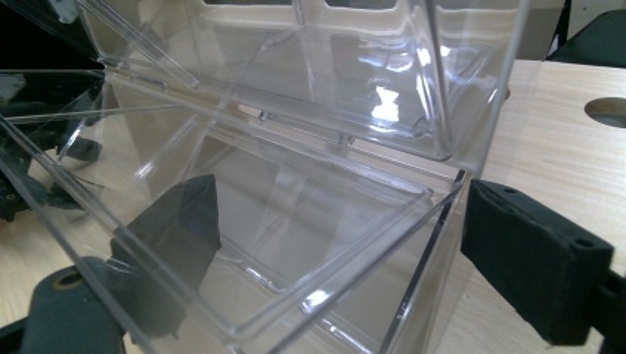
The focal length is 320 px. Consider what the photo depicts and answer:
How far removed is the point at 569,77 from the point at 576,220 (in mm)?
205

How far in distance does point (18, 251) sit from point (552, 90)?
1.783ft

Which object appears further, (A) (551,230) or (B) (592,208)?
(B) (592,208)

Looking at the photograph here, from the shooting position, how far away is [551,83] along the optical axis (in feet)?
1.100

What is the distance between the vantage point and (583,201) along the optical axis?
22.6 cm

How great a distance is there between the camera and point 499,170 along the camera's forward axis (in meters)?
0.261

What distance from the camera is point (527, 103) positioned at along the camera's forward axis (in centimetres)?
31.7

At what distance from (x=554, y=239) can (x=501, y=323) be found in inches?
5.74

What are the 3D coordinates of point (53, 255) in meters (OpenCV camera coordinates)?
(-0.230, 0.071, 0.283)

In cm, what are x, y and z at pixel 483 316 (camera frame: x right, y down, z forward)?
(9.9, 8.1, 18.4)

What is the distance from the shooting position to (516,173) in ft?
0.838

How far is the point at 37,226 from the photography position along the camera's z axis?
12.50 inches

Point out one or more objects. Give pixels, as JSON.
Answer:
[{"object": "clear plastic drawer", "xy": [296, 244]}]

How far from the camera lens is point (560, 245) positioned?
0.064 meters

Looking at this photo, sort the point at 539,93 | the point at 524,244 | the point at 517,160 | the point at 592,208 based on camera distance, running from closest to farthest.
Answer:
the point at 524,244, the point at 592,208, the point at 517,160, the point at 539,93

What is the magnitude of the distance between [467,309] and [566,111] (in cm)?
23.1

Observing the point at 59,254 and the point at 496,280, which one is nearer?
the point at 496,280

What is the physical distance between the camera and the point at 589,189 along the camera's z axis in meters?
0.233
